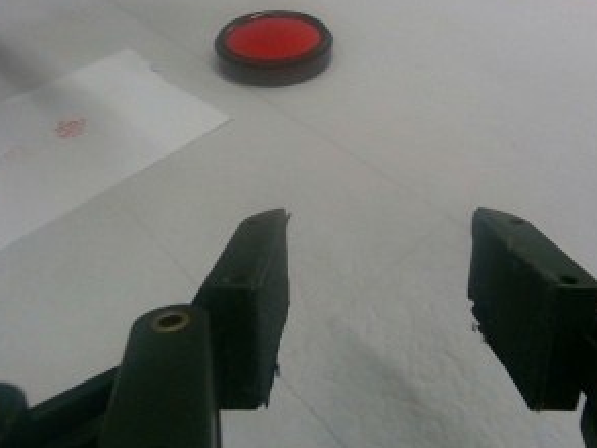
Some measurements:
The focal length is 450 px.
Which one's further back, pixel (393, 15) or pixel (411, 160)?
A. pixel (411, 160)
B. pixel (393, 15)
B. pixel (393, 15)

Give the range difference of pixel (313, 142) relative to pixel (381, 404).
A. 3.3 in
B. 4.8 in
A. 3.3 in

Please determine whether pixel (430, 385) is closer to the camera than pixel (274, 166).
A. No
B. Yes
B. Yes

Guess how far pixel (526, 211) is from the lens.
A. 6.9 in
B. 4.9 in
C. 9.8 in
D. 3.5 in
A. 6.9 in

